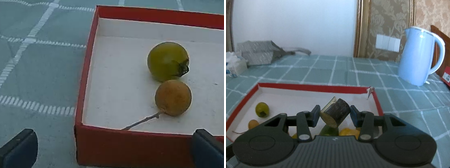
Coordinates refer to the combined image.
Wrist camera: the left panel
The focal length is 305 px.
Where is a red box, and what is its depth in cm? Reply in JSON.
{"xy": [145, 149], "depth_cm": 16.8}
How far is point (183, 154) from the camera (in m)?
0.170
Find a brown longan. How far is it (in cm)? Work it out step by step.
Location: (173, 98)
Opposite edges: (154, 98), (191, 98)
Span in the image = 191 - 154 = 37 px
True span: about 2.7 cm
Depth = focal length * true span / span in the image = 305 * 2.7 / 37 = 22.3 cm
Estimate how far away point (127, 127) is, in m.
0.210
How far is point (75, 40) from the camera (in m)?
0.325
